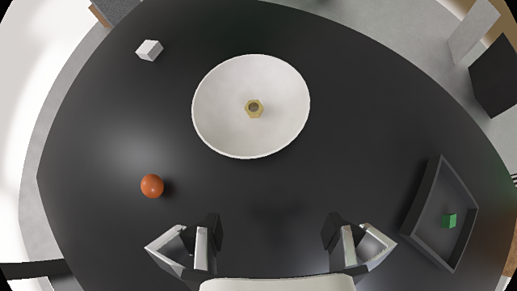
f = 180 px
How far to the side of the end effector does the bowl at [230, 99] lie? Use a full sentence. -> The side-to-side move that centers the gripper on the bowl at [230, 99] is 6.1 centimetres left.
How far to the side of the end effector does the block at [149, 50] lie? Use a full sentence. -> The side-to-side move that centers the gripper on the block at [149, 50] is 27.3 centimetres left.
How far to the side of the end effector does the tray at [435, 213] lie? Use a full sentence. -> The side-to-side move that centers the gripper on the tray at [435, 213] is 32.3 centimetres right.
How far to the side of the end effector does the cube at [444, 220] lie? Use a full sentence. -> The side-to-side move that centers the gripper on the cube at [444, 220] is 34.3 centimetres right.
How far to the side of the end effector does the nut at [254, 104] lie? Use a full sentence. -> The side-to-side move that centers the gripper on the nut at [254, 104] is 2.1 centimetres left.
